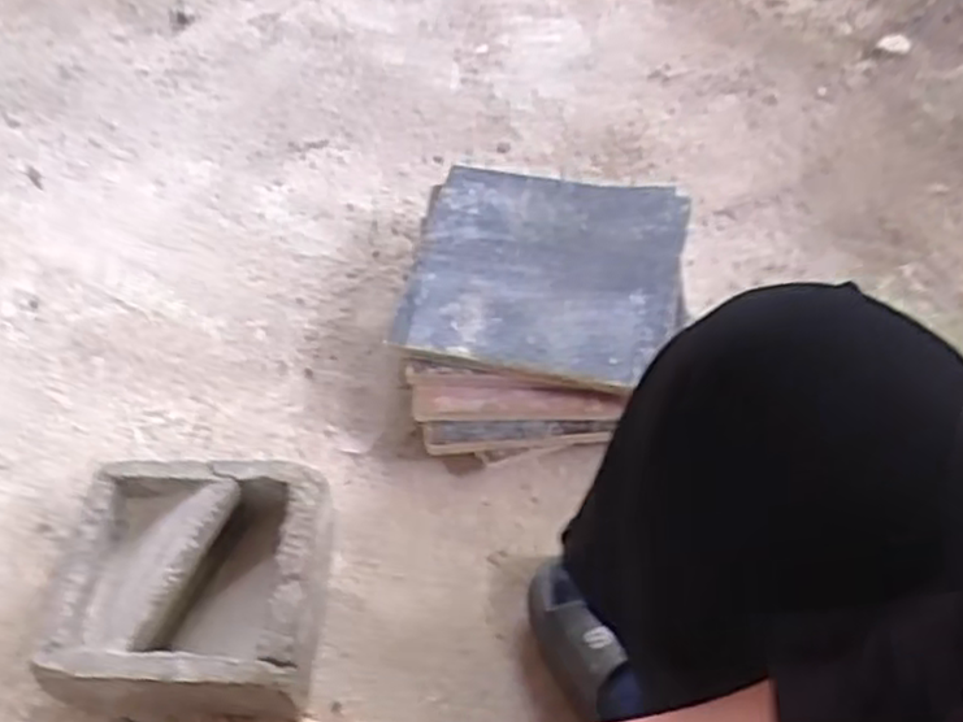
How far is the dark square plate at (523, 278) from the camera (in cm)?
92.4
